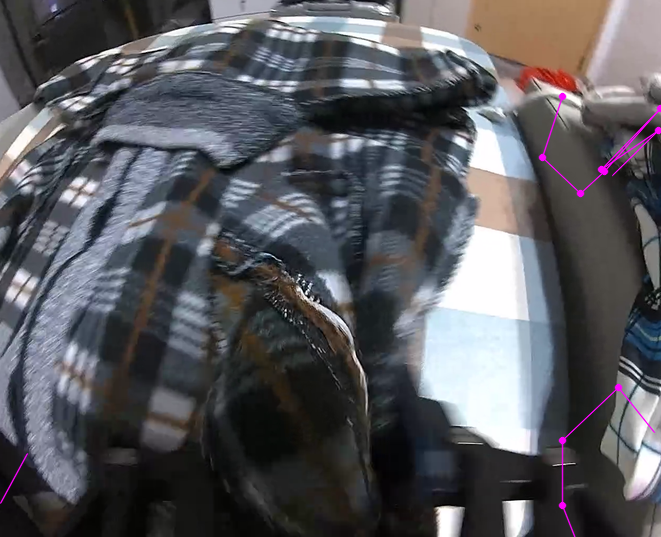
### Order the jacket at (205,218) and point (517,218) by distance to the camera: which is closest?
the jacket at (205,218)

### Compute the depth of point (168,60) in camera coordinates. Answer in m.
0.242 m

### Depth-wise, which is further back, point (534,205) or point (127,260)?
point (534,205)

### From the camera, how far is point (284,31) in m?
0.241 m

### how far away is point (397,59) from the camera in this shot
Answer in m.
0.237 m

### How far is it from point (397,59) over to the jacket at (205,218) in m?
0.211 m

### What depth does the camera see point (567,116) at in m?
0.197 m

